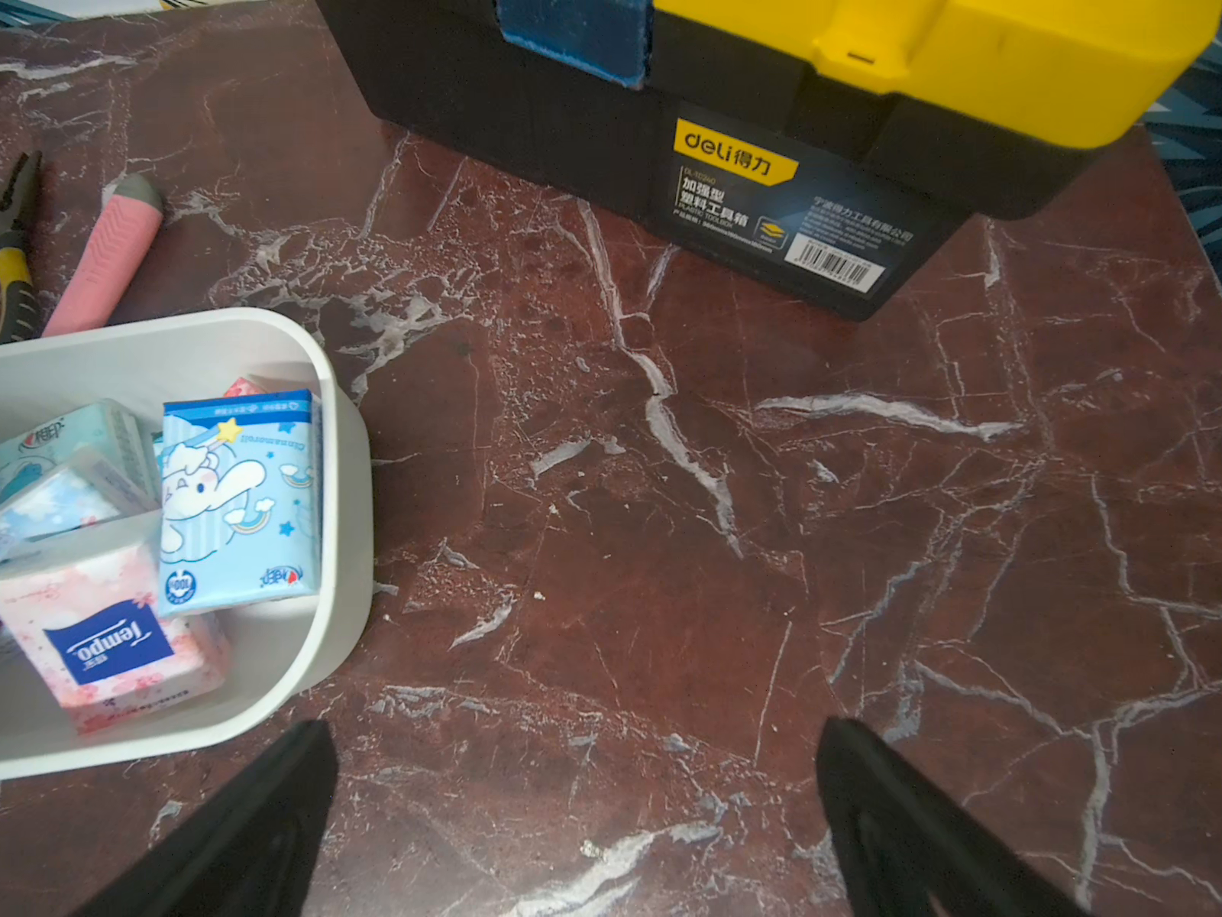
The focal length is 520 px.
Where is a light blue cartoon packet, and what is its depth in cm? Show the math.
Location: (237, 460)
Endpoints: (239, 603), (240, 396)
Size in pixels = sqrt((240 - 239)^2 + (603 - 396)^2) = 207 px
Physical size ≈ 7.2 cm
Distance = focal length * physical size / size in pixels = 520 * 7.2 / 207 = 18.1 cm
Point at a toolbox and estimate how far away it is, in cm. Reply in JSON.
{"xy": [802, 135], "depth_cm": 18.9}
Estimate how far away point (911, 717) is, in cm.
22.8
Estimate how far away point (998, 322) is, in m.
0.277
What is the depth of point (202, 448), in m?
0.192
